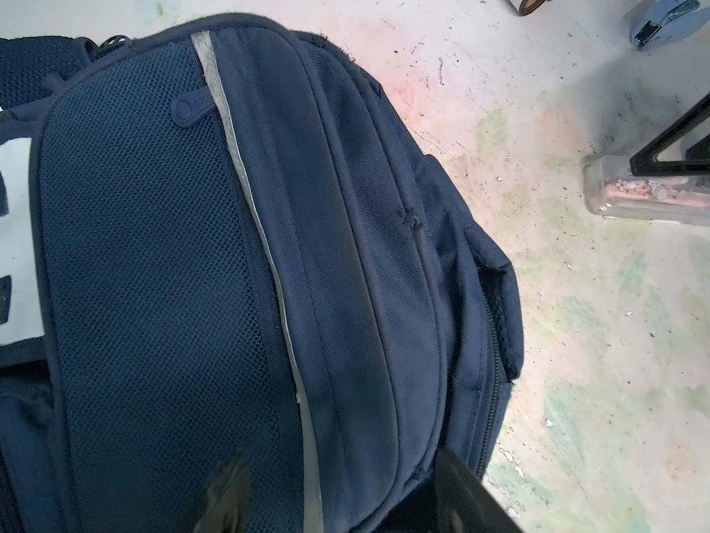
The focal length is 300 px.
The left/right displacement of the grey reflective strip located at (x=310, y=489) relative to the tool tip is 0.012 m left.
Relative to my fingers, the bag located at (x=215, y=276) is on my left.
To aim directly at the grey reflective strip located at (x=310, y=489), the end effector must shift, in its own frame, down.
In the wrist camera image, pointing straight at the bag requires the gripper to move up.
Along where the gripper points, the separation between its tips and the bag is 0.068 m.
